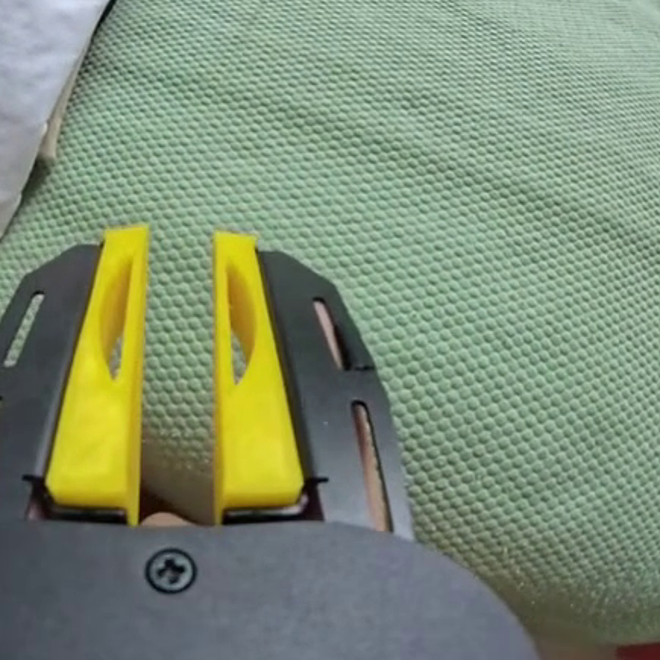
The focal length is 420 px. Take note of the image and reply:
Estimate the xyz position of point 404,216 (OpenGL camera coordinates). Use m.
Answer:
(0.045, 0.063, -0.244)

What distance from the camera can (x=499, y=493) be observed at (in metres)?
0.223

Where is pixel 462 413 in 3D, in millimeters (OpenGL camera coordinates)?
(70, -44, -223)

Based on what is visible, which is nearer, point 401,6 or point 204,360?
point 204,360

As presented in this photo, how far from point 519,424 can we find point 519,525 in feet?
0.186

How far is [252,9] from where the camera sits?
0.847ft

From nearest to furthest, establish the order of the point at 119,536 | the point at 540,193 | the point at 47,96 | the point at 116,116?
the point at 119,536
the point at 47,96
the point at 116,116
the point at 540,193

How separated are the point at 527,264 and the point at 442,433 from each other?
0.357 ft

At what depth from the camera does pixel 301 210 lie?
232mm

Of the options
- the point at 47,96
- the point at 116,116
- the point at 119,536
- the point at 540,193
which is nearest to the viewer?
the point at 119,536

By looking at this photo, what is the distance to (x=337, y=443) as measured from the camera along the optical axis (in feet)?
0.242

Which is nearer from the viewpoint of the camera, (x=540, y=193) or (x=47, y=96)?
(x=47, y=96)

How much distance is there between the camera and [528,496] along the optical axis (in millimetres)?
224

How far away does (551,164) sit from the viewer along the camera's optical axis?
0.263 m

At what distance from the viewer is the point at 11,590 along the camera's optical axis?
0.038m

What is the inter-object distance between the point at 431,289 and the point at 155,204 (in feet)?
0.532

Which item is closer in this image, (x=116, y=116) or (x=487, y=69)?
(x=116, y=116)

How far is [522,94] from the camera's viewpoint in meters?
0.276

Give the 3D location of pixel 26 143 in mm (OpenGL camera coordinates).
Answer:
(-173, 107, -185)

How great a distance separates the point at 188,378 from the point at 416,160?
0.611ft

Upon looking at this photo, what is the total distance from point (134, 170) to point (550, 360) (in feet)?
0.873

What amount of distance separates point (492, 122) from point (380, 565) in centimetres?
28.8

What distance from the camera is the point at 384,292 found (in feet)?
0.750
